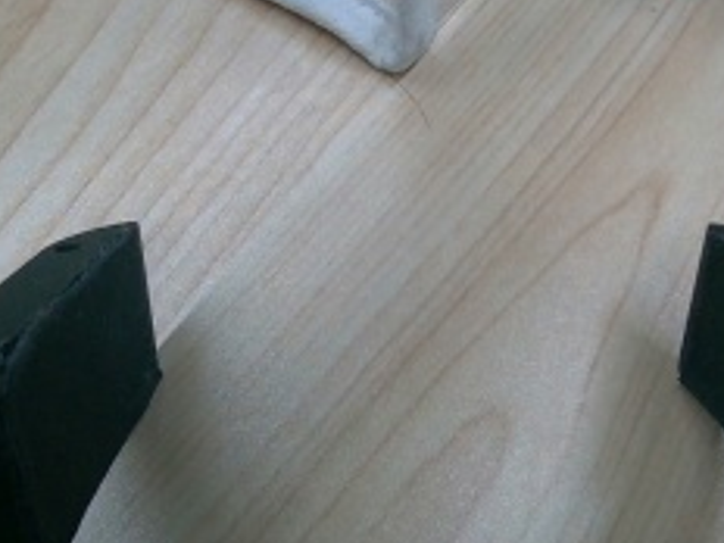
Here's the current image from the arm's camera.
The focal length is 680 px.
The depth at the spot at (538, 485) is 4 inches.
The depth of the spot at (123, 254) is 3 inches.
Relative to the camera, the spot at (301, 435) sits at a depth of 4 inches.
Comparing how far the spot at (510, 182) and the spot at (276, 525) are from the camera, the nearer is the spot at (276, 525).
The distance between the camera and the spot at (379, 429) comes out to 4 inches.
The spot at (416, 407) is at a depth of 4 inches.
